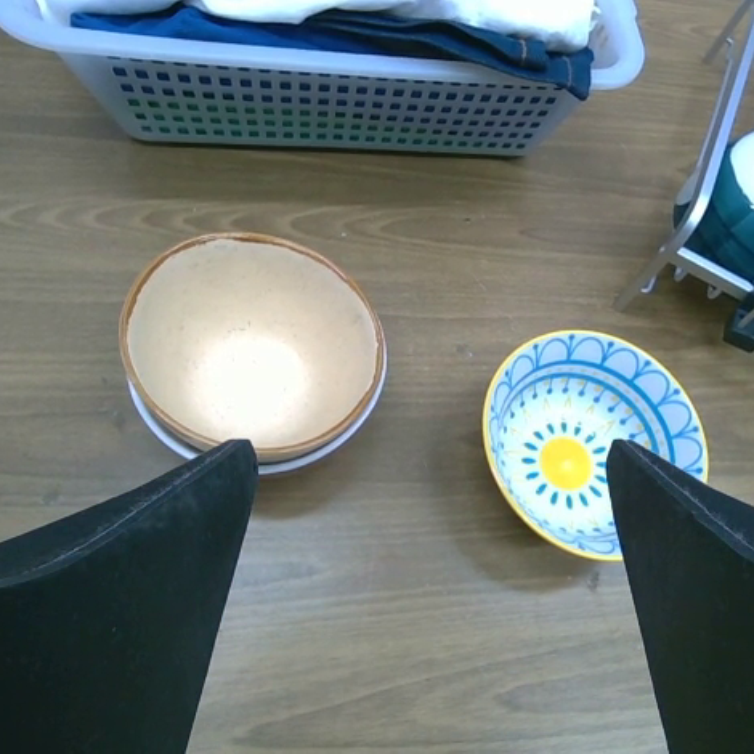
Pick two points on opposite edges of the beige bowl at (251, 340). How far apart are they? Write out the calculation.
Actual span ≈ 11.2 cm
Edges: (120, 319), (381, 372)
Span in pixels = √((381 − 120)² + (372 − 319)²) = 266 px
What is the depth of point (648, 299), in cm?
43.0
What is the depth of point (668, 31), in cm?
56.1
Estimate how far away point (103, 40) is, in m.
0.29
